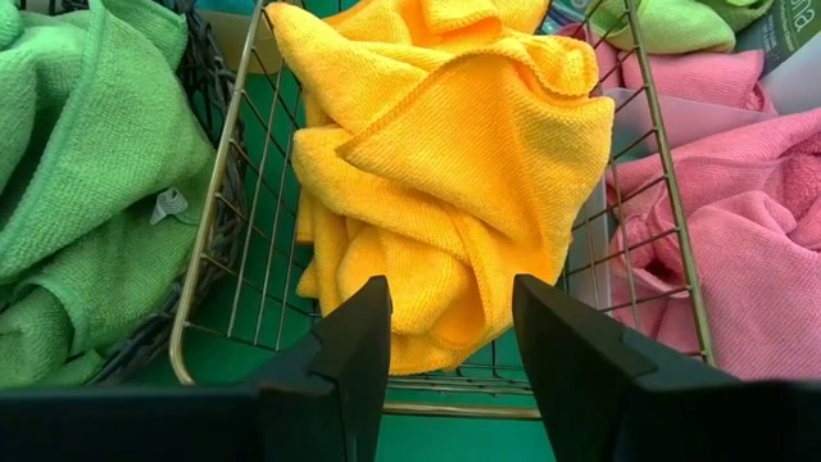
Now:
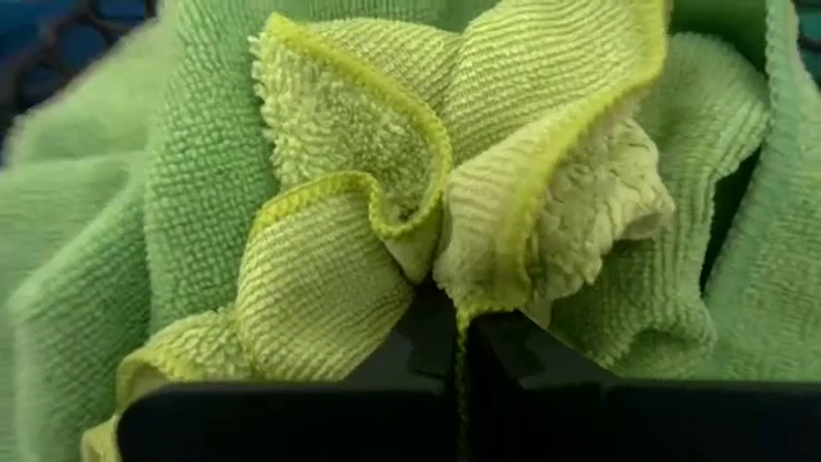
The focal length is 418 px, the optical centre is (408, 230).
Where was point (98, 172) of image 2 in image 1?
out of view
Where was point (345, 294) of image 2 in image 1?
out of view
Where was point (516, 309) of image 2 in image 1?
on the gripper
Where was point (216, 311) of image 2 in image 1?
out of view
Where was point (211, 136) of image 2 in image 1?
out of view
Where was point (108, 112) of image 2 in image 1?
out of view
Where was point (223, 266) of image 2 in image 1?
out of view
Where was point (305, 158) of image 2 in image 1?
out of view
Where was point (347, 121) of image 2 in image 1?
out of view
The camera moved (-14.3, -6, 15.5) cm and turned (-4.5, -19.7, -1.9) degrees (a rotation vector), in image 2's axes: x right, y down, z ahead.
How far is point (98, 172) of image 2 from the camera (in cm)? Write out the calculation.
In image 1: out of view, so can't triangulate
Depth ≈ 11.8 cm
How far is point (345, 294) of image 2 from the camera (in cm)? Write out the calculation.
In image 1: out of view, so can't triangulate
Depth ≈ 8.9 cm
